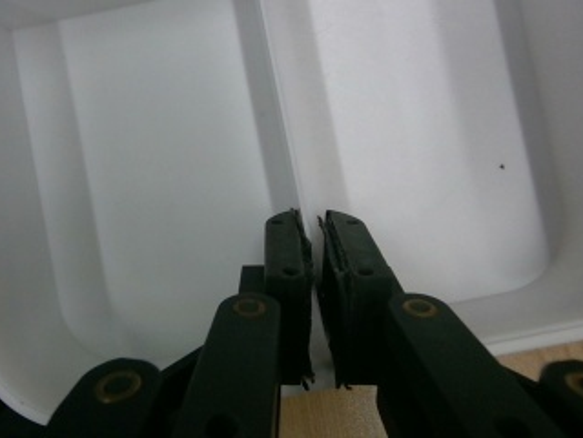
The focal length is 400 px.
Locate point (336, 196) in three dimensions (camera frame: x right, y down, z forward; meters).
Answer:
(0.011, -0.006, 0.100)

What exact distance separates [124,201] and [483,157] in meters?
0.098

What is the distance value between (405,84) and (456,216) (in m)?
0.046

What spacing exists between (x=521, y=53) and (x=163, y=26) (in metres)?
0.100

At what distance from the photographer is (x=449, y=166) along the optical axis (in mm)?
119

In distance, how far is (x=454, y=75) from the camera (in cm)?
12.2

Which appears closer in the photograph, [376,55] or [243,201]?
[243,201]

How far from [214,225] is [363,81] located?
5.9 cm

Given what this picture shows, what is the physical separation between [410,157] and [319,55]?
0.044 m

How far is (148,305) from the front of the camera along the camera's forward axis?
0.102 m

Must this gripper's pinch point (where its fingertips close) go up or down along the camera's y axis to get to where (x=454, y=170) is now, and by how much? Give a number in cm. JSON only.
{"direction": "up", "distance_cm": 2.2}

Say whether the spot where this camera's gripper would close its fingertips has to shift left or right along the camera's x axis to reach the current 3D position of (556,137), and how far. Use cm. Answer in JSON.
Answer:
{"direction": "right", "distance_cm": 6.2}

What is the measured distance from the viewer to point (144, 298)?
102 mm

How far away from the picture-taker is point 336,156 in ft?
0.330

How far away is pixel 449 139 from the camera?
0.121 m

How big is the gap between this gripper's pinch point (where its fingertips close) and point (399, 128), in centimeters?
4.1

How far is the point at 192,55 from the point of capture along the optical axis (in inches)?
3.90

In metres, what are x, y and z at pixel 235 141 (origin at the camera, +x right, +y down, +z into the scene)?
(-0.014, -0.020, 0.100)

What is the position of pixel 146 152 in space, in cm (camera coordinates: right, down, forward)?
(-3.7, -1.7, 10.0)

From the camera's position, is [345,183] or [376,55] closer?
[345,183]

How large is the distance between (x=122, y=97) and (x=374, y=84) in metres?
0.069

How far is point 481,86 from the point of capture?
0.394 ft

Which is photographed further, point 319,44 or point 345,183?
point 319,44

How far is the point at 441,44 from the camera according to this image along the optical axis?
122 mm

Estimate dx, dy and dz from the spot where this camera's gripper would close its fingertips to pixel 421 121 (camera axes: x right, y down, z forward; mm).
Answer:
(35, -38, 9)
